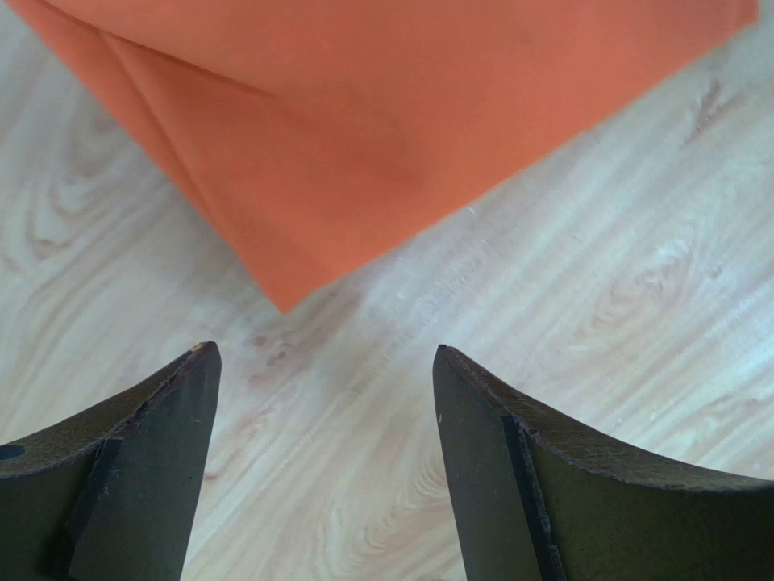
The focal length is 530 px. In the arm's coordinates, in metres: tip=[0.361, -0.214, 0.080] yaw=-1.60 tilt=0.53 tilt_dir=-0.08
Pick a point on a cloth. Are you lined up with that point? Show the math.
Cloth: pixel (334, 115)
Where the gripper would land: (322, 285)
Error right in the image: about 0.003 m
Error up in the image: about 0.065 m
Image right, in the arm's axes = (cos(yaw), sin(yaw)) = (cos(-1.60), sin(-1.60)) = (-0.029, -1.000)
Image up, in the arm's axes = (-sin(yaw), cos(yaw)) = (1.000, -0.029)
Move = error right * image right + error up * image up = 0.003 * (-0.029, -1.000) + 0.065 * (1.000, -0.029) = (0.065, -0.005) m
Target = tip + move = (0.361, -0.214) + (0.065, -0.005) = (0.426, -0.219) m
Distance to move = sqrt(0.065^2 + (-0.005)^2) = 0.065 m
Lined up (within 0.02 m)? 0.065 >= 0.02, so no
